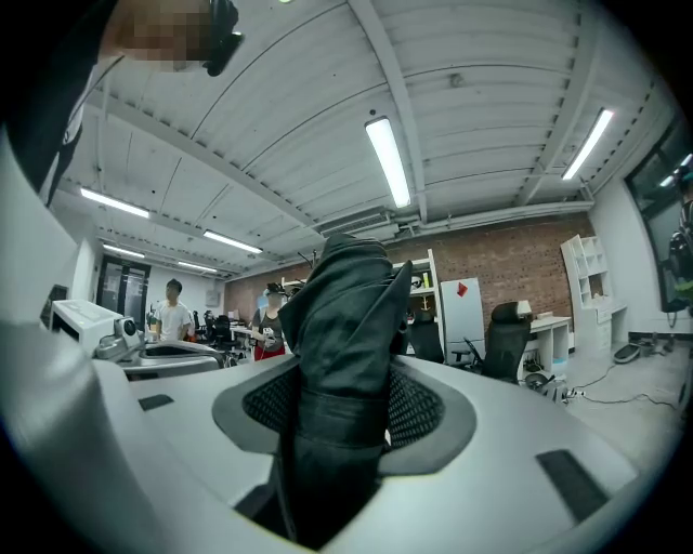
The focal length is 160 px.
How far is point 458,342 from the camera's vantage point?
6.306 feet

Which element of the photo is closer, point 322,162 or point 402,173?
point 402,173

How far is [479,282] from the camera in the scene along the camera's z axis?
7.942ft

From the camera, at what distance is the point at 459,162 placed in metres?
1.658

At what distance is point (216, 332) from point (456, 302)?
18.476ft

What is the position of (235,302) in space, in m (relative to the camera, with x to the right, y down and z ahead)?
(-4.173, 1.001, 5.483)

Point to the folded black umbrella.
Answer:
[340,347]

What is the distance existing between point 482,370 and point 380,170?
2.569 m

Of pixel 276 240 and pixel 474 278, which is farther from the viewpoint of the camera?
pixel 276 240

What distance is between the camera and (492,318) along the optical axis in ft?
4.153

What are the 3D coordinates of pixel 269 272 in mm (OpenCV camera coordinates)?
(-2420, -120, 4882)

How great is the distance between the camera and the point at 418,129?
130.7 cm

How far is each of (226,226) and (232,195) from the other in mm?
1087

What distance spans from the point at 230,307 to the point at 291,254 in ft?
11.860

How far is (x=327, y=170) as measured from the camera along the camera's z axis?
1906 mm

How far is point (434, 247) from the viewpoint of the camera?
287.5 centimetres

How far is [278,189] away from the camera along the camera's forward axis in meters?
2.172

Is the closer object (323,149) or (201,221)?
(323,149)
